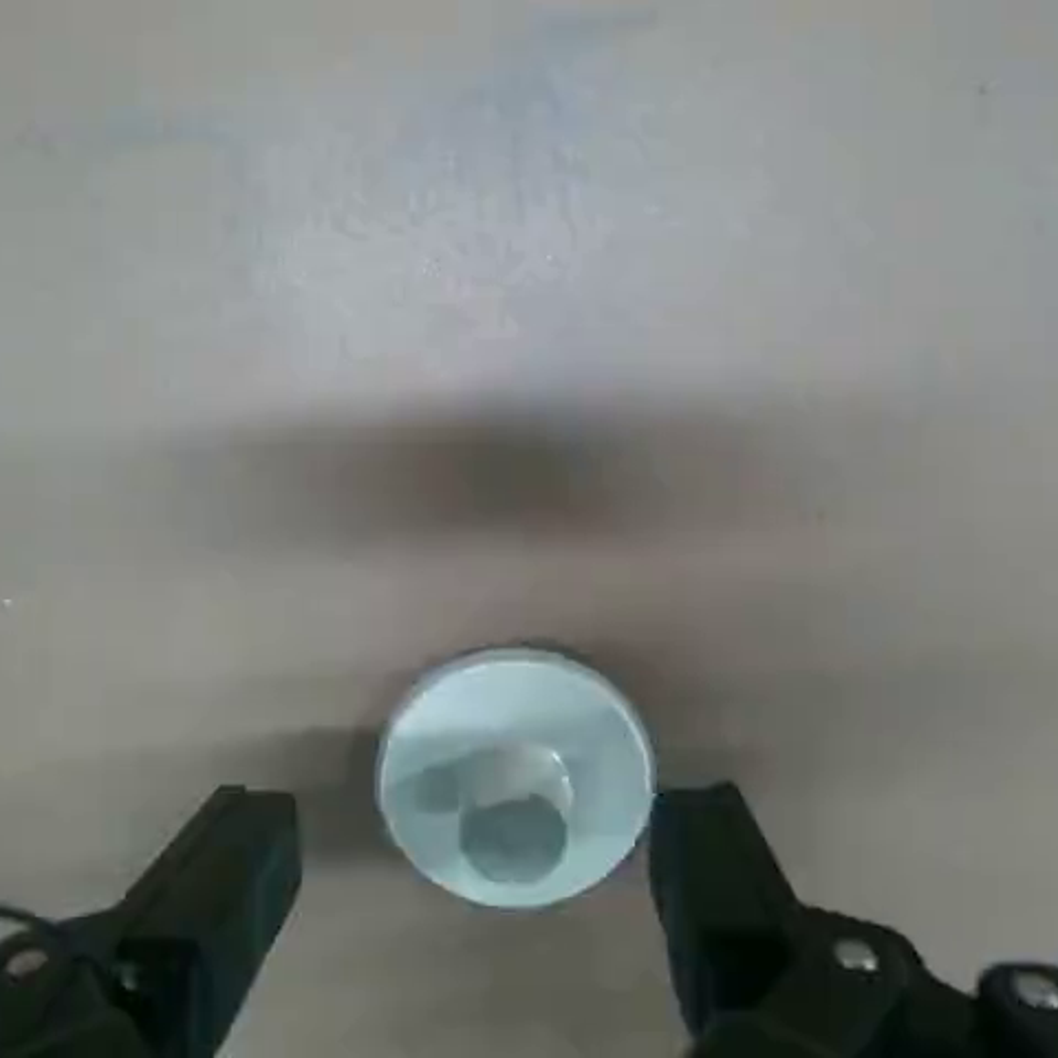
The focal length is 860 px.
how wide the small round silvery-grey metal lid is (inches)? 2.4 in
